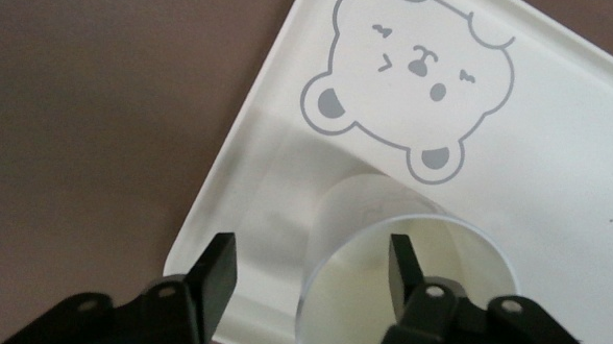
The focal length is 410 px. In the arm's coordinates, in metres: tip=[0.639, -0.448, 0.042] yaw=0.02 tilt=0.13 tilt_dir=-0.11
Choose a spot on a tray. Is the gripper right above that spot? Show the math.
Tray: at (583, 172)
Spot straight below the gripper: (311, 263)
Offset right in the picture: about 0.155 m
Offset up in the picture: about 0.020 m
Picture right, in the arm's axes = (cos(yaw), sin(yaw)) = (cos(0.02), sin(0.02)) = (1.000, 0.020)
Picture up, in the arm's axes = (-sin(yaw), cos(yaw)) = (-0.020, 1.000)
Move = offset right * picture right + offset up * picture up = 0.155 * (1.000, 0.020) + 0.020 * (-0.020, 1.000) = (0.155, 0.023) m
New position = tip + move = (0.639, -0.448) + (0.155, 0.023) = (0.794, -0.425) m
Length of the move = sqrt(0.155^2 + 0.023^2) = 0.157 m
Lined up (within 0.02 m)? 0.157 >= 0.02, so no
